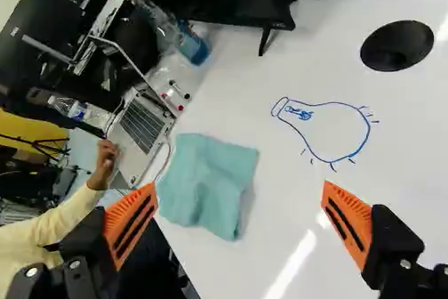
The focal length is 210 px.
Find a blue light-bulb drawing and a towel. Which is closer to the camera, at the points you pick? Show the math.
Blue light-bulb drawing: at (331, 132), depth ≈ 32.7 cm
Towel: at (204, 180), depth ≈ 39.6 cm
Compare the depths: 32.7 < 39.6
Closer: blue light-bulb drawing
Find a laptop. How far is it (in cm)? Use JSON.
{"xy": [140, 124], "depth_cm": 66.9}
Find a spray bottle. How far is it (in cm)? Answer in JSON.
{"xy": [184, 39], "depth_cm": 55.6}
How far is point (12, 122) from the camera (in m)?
3.23
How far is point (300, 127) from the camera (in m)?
0.36
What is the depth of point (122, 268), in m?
0.73
